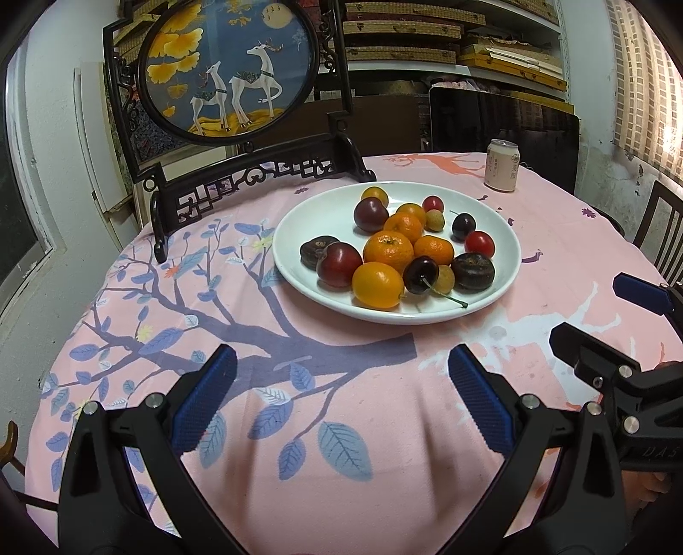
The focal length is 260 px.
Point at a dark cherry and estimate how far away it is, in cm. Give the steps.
Location: (423, 268)
Endpoints: (409, 263), (432, 286)
Size in pixels = √((432 - 409)² + (286 - 263)²) = 33 px
Physical size ≈ 2.4 cm
Distance from the camera = focal length · physical size / size in pixels = 260 · 2.4 / 33 = 18.9 cm
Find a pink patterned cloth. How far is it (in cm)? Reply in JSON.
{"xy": [342, 440], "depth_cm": 13.7}
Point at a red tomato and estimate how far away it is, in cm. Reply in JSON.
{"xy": [477, 241], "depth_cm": 23.2}
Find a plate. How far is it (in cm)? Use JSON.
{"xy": [325, 212], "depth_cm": 32.8}
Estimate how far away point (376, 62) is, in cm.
87.1
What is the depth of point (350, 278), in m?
0.214
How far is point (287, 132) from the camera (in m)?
1.025
